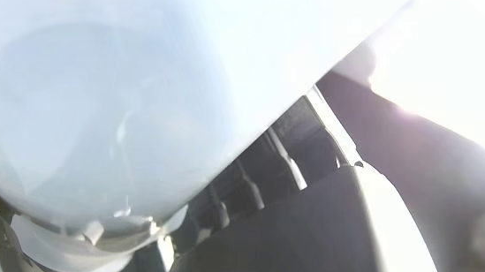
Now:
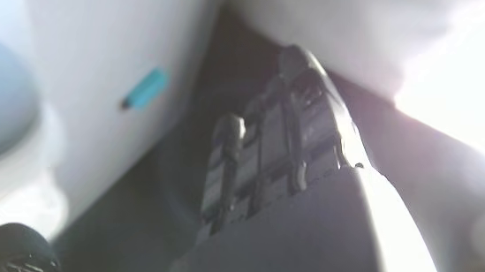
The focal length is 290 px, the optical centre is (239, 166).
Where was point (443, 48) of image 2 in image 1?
[406, 30]
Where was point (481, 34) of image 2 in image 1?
[440, 12]
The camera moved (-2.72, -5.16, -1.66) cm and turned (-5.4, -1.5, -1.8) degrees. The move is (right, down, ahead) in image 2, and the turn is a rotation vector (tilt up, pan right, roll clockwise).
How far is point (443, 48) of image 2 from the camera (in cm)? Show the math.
In image 1: (406, 30)
Lens distortion: small
Without the rotation = (406, 30) rotated by (5.4, 1.5, 1.8) degrees = (430, -2)
Parallax in y = -2 - 48 = -50 px
Pixels from centre = -2 - 166 = -168 px
Depth = (focal length × move down - pixels from centre × move ahead) / parallax = (290 × (-5.16) - (-168) × (-1.66)) / (-50) = (-1496.4 - 278.88) / (-50) = -1775.28 / (-50) = 35.5 cm
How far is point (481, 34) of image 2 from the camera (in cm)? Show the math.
In image 1: (440, 12)
Lens distortion: small
Without the rotation = (440, 12) rotated by (5.4, 1.5, 1.8) degrees = (469, -21)
Parallax in y = -21 - 34 = -55 px
Pixels from centre = -21 - 166 = -187 px
Depth = (focal length × move down - pixels from centre × move ahead) / parallax = (290 × (-5.16) - (-187) × (-1.66)) / (-55) = (-1496.4 - 310.42) / (-55) = -1806.82 / (-55) = 32.9 cm
